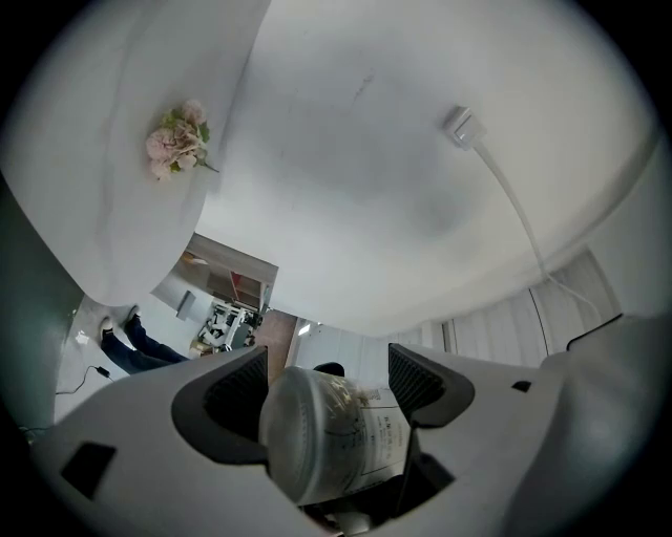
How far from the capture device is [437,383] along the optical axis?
46 millimetres

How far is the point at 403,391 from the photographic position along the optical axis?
0.222ft
